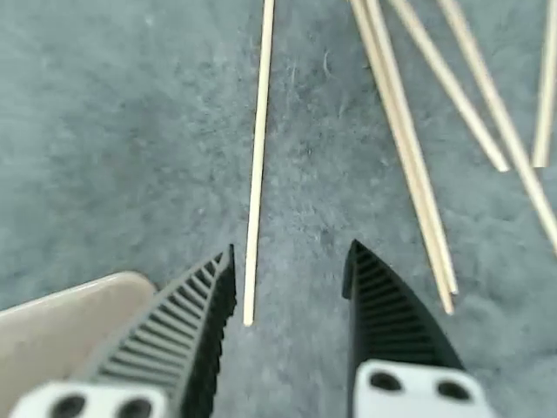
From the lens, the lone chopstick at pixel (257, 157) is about two hundred twenty-three millimetres away.
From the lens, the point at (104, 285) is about two hundred fifteen millimetres away.
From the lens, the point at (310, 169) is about two hundred twenty-one millimetres away.
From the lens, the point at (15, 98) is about two hundred thirty-three millimetres away.
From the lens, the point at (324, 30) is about two hundred fourteen millimetres away.
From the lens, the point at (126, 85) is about two hundred twenty-eight millimetres away.
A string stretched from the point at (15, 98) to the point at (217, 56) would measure one hundred twenty-four millimetres.
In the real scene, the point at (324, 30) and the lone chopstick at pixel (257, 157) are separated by seventy-seven millimetres, point to point.
